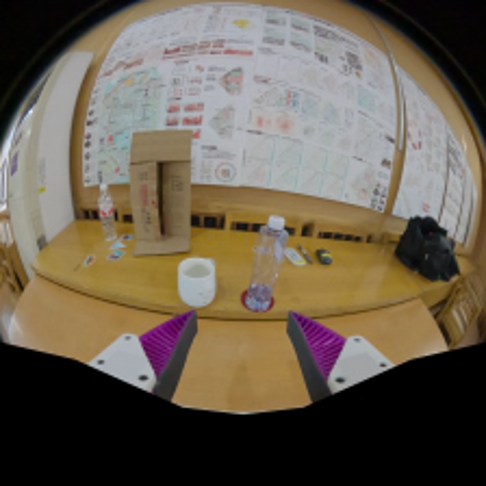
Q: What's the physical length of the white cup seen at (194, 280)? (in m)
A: about 0.115 metres
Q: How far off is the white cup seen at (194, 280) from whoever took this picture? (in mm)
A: about 382 millimetres
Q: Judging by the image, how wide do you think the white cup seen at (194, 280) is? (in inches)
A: about 3.2 inches
